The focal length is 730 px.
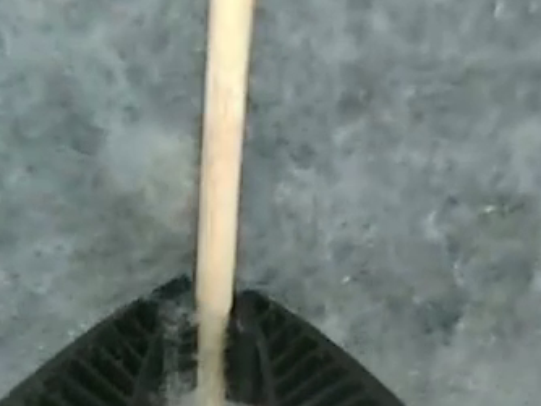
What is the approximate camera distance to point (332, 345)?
113mm

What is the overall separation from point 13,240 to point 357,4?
0.225 ft

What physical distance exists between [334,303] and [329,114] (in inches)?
1.38

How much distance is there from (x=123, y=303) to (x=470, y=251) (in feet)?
0.200

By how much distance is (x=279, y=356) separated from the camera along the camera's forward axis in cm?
11.4

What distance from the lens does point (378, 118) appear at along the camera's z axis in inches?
4.67

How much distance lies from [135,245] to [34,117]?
1.07 inches

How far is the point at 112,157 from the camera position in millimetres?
119

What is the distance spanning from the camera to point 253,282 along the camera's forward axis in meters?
0.129

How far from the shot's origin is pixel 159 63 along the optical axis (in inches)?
4.45

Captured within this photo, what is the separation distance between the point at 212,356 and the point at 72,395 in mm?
29

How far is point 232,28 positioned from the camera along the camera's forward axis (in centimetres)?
10.9

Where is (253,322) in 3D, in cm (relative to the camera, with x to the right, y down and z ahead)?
(-0.3, 2.0, 12.1)

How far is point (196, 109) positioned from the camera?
11.7cm

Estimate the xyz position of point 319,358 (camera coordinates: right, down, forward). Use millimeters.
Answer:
(7, 23, 112)

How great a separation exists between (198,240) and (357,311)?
3.2 centimetres

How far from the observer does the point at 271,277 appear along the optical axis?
0.425 feet

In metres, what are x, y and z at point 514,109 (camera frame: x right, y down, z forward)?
(0.039, -0.015, 0.118)
